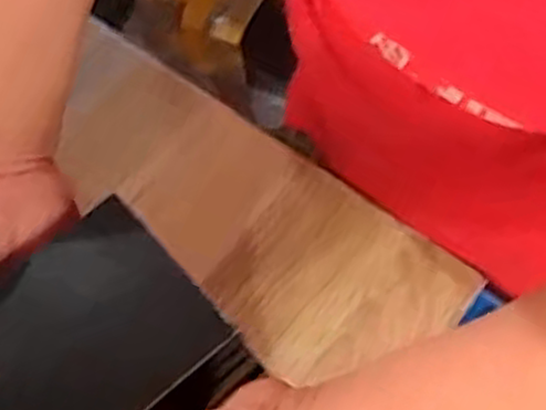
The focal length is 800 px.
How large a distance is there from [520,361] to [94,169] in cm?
36.6

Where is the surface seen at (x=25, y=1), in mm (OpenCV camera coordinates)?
(-96, -79, 329)

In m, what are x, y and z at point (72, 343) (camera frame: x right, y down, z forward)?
(-0.086, 0.060, 0.350)

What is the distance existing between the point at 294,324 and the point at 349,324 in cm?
3.4

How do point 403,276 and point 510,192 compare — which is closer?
point 510,192

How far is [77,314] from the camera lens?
1.151 feet

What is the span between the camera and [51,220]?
37.5 centimetres

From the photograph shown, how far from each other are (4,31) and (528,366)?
23.8cm

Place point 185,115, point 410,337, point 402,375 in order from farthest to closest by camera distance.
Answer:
1. point 185,115
2. point 410,337
3. point 402,375

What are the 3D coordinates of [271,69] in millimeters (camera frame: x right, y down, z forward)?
(0, -195, 1171)

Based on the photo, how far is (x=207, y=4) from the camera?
1206 mm

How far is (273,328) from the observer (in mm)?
490

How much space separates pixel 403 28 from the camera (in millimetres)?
226

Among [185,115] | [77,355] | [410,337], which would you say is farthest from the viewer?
[185,115]

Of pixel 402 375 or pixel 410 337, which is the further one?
pixel 410 337

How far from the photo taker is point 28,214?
0.366 meters

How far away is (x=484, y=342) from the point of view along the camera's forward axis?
268mm

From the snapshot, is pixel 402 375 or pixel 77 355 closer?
pixel 402 375

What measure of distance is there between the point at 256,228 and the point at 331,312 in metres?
0.075

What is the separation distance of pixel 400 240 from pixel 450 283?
0.138 ft

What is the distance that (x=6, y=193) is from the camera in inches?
14.01

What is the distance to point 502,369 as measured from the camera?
9.95 inches

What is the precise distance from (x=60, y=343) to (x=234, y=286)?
171 mm
